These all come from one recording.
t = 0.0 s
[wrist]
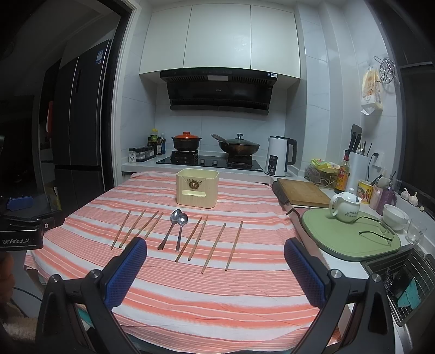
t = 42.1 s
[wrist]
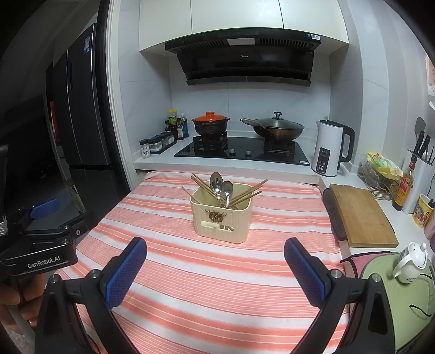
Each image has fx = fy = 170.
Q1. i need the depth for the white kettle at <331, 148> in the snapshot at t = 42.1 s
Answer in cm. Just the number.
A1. 58.4

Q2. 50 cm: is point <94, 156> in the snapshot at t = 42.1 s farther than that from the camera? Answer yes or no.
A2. yes

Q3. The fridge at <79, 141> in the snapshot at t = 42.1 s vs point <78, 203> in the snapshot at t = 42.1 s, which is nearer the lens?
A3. fridge at <79, 141> in the snapshot at t = 42.1 s

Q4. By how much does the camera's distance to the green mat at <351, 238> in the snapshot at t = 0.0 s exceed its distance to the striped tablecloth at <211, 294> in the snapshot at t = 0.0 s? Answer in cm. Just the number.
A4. 5.3

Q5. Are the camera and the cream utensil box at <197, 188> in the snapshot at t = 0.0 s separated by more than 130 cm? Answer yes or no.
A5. no

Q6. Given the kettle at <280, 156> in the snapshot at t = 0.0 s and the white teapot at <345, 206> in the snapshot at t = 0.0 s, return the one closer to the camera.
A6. white teapot

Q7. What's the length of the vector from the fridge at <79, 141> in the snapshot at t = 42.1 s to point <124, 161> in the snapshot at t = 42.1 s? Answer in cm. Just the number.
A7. 57.3

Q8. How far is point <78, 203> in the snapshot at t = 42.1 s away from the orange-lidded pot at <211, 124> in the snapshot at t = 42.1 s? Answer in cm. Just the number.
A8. 191.6

